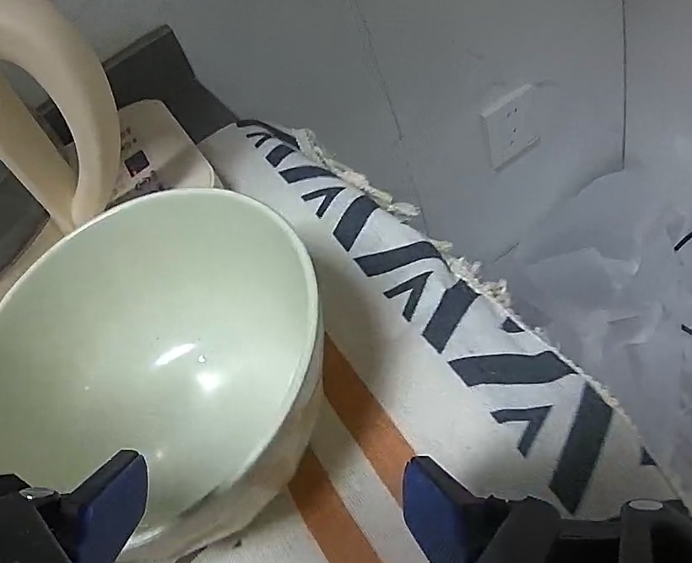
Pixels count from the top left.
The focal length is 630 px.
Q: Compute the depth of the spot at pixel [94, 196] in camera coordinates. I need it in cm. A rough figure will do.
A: 31 cm.
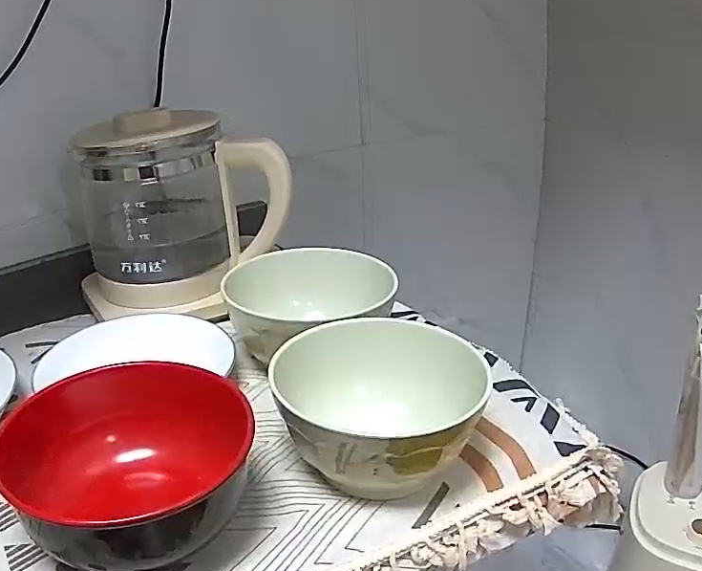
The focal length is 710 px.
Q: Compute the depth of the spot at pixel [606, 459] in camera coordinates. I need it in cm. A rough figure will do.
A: 55 cm.
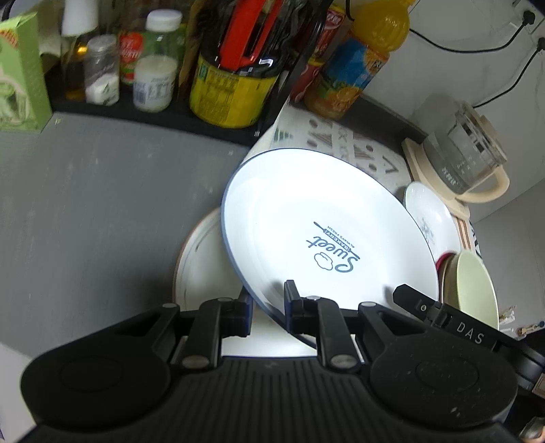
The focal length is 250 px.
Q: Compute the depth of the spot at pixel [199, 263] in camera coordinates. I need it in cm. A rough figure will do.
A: 22 cm.
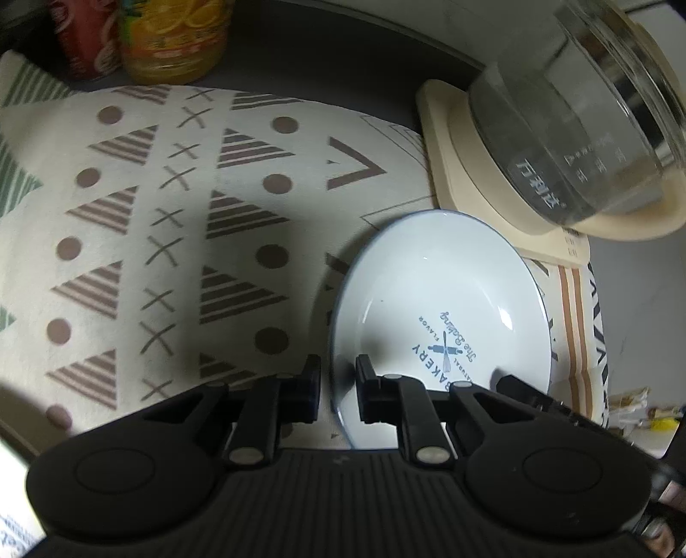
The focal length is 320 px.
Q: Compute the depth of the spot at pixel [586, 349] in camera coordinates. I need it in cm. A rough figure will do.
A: 28 cm.
